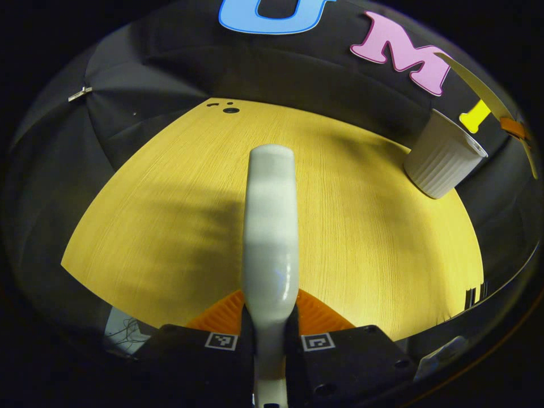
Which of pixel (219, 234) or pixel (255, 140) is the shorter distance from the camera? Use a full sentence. Of pixel (255, 140) and pixel (219, 234), the one nearer the lens is pixel (219, 234).
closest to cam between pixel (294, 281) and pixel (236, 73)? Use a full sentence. Of the two, pixel (294, 281) and pixel (236, 73), the one nearest the camera is pixel (294, 281).
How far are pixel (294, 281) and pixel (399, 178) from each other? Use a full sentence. The segment joining pixel (294, 281) and pixel (399, 178) has a length of 42.3 cm.
